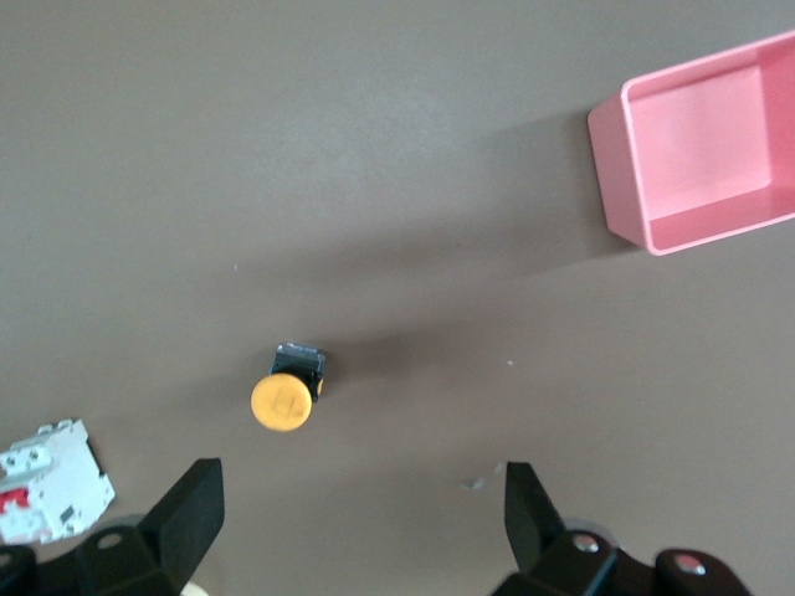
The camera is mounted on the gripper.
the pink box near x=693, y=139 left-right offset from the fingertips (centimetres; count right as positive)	+23.2
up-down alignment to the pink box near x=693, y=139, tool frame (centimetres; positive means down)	-15.6
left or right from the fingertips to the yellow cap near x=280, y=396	left
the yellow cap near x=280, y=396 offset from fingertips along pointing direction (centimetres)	14.3
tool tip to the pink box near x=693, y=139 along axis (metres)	0.209
